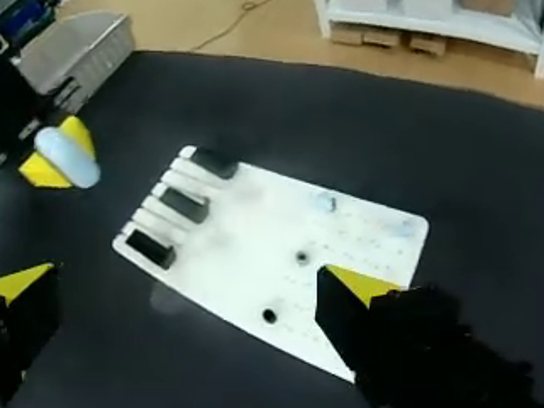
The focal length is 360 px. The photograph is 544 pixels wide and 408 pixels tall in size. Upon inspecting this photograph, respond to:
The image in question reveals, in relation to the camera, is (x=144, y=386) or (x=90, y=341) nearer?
(x=144, y=386)

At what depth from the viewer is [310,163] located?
39.5 cm

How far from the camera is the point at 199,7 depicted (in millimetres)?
2225

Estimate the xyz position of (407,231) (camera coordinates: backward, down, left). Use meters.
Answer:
(-0.321, 0.029, -0.128)

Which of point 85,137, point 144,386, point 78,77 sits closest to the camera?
point 85,137

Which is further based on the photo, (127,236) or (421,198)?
(127,236)

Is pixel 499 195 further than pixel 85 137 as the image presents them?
Yes

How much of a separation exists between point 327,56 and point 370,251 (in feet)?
5.025

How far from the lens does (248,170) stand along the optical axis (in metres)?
0.398

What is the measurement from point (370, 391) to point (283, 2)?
7.654 ft

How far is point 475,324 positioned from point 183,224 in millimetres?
309

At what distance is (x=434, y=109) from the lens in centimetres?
39.3

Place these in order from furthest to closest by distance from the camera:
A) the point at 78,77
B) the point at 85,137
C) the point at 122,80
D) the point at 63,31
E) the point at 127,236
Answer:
1. the point at 63,31
2. the point at 122,80
3. the point at 78,77
4. the point at 127,236
5. the point at 85,137

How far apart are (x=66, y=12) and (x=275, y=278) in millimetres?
4014

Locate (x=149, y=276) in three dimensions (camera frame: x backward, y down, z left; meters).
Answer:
(-0.358, 0.080, 0.125)

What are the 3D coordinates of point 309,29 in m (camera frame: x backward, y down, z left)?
(-1.792, -0.935, -0.234)

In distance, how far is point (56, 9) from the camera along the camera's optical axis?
3.140 meters

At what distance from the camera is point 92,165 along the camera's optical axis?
23.5 centimetres

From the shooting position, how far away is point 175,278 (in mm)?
346

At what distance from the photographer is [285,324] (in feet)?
0.991

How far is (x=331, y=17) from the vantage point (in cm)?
160.1

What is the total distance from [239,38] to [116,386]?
6.449ft

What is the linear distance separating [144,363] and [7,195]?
389mm
